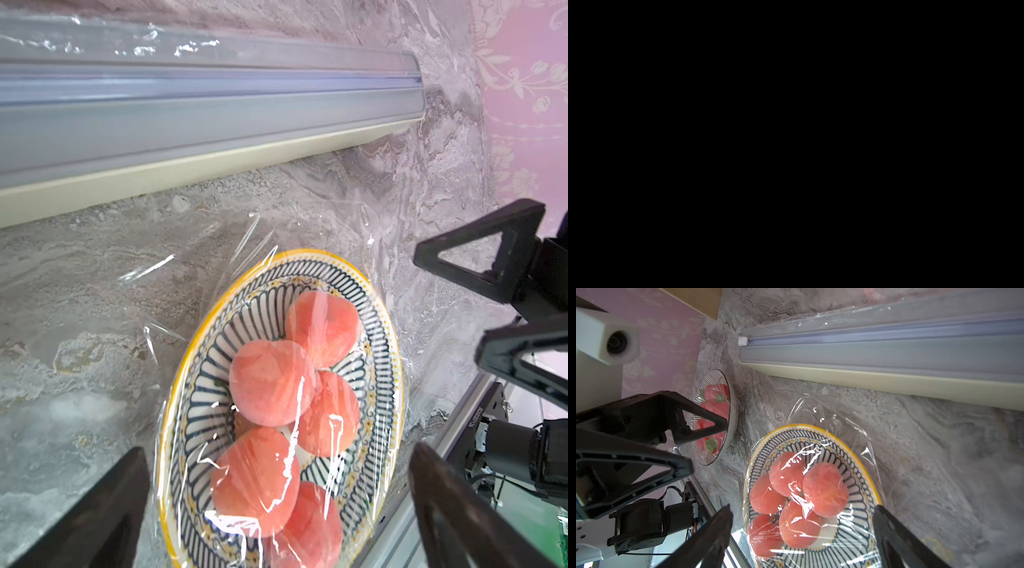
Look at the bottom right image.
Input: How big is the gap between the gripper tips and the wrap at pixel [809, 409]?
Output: 0.155 meters.
